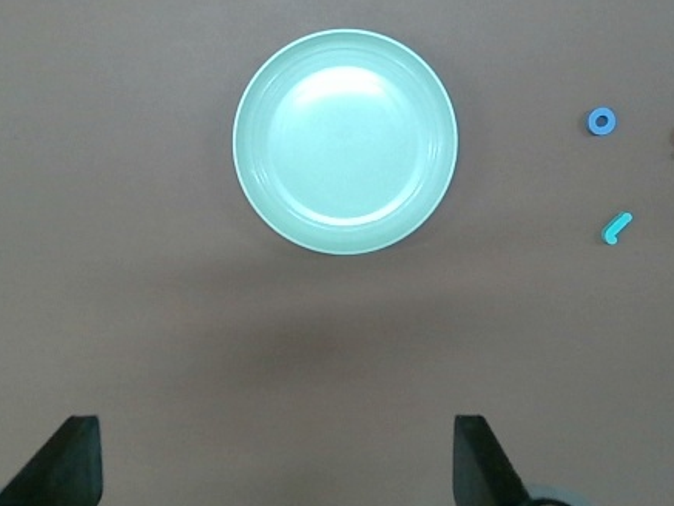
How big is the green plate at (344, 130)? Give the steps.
Real size ≈ 19.7 cm
Edges: (233, 141), (457, 141)
Size in pixels = 457 − 233 = 224 px
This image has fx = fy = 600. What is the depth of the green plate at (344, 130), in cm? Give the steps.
Depth = focal length × real size ÷ size in pixels = 600 × 19.7 ÷ 224 = 52.8 cm
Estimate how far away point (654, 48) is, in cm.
53.7
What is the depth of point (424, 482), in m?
0.598
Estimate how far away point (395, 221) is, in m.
0.544
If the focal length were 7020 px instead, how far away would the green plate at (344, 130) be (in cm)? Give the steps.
Depth = focal length × real size ÷ size in pixels = 7020 × 19.7 ÷ 224 = 617.4 cm
